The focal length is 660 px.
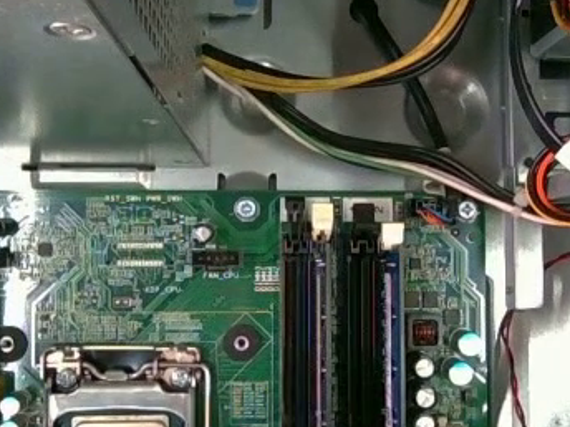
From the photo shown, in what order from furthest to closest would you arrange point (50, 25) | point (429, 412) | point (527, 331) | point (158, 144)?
point (527, 331), point (429, 412), point (158, 144), point (50, 25)

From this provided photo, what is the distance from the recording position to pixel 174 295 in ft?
0.698

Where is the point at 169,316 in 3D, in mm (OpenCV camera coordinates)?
(-37, 33, 212)

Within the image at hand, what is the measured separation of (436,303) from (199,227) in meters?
0.081

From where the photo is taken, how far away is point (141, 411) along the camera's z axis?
0.673 ft

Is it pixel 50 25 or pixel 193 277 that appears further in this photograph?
pixel 193 277

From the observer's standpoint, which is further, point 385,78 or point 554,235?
point 554,235

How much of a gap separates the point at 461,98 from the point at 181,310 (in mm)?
120

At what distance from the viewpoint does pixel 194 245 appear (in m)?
0.214

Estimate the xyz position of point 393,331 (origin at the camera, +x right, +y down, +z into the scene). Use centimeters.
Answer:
(3.2, 3.5, 19.5)

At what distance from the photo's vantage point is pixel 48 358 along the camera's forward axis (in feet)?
0.675

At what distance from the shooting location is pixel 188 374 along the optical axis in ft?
0.688

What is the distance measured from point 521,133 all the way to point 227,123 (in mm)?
101

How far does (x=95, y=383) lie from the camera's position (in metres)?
0.206

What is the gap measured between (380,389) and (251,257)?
2.30 inches

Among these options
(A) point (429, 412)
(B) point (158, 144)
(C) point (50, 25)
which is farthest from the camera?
(A) point (429, 412)

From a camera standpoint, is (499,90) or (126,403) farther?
(499,90)

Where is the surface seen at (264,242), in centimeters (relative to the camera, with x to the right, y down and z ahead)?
(-0.7, 0.9, 21.5)

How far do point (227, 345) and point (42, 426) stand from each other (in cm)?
6.3

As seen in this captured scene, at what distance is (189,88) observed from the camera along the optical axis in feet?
0.570

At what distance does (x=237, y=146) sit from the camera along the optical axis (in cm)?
22.6

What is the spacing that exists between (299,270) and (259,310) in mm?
19

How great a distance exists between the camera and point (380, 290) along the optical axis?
20.3 centimetres
